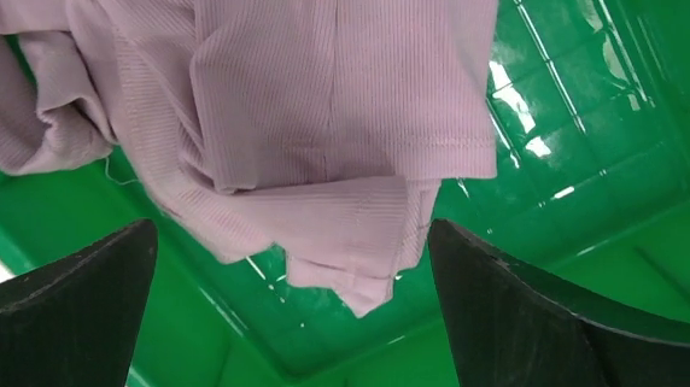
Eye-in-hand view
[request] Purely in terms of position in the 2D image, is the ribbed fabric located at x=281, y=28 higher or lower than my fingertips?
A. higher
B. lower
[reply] A
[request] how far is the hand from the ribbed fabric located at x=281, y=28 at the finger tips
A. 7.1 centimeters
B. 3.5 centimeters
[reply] A
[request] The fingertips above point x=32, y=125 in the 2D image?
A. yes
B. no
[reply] B
